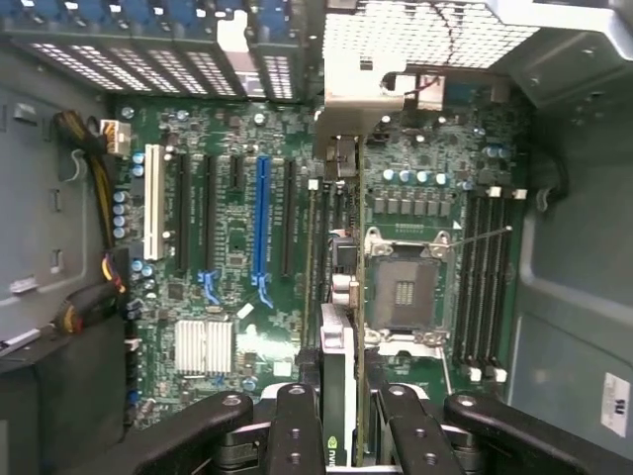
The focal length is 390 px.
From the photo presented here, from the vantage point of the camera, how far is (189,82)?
0.847ft

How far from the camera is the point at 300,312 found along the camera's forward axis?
31.3 centimetres

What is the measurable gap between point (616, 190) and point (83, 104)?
0.34 meters

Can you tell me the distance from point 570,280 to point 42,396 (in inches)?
12.69

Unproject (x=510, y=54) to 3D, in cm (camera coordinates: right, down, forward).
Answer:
(11.8, -11.3, 23.2)

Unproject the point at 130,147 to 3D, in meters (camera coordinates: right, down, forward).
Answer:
(-0.143, -0.073, 0.298)

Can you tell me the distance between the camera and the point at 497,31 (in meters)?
0.20

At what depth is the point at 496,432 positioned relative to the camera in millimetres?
89

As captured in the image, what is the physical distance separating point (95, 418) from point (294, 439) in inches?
9.33

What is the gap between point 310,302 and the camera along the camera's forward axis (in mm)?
309

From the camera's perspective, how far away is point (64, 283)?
25.8cm

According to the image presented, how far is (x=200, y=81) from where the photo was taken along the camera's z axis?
0.26 m

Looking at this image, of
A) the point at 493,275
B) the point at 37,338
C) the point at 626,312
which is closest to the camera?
the point at 626,312

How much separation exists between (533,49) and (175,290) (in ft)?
0.95

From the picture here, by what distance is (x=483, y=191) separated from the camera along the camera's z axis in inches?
11.39

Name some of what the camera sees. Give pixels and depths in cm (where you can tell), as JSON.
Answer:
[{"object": "gpu", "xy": [339, 297]}, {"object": "CPU socket", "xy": [405, 291], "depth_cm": 31.2}]

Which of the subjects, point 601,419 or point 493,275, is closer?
point 601,419

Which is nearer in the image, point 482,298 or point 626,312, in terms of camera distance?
point 626,312
